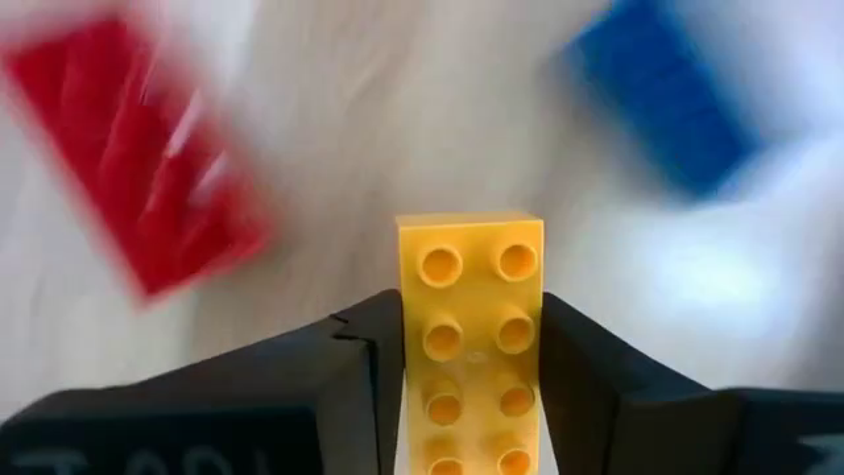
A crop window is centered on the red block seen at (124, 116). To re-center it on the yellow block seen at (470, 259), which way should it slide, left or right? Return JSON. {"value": "right"}
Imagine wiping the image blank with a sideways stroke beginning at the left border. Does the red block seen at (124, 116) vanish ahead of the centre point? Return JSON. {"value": "yes"}
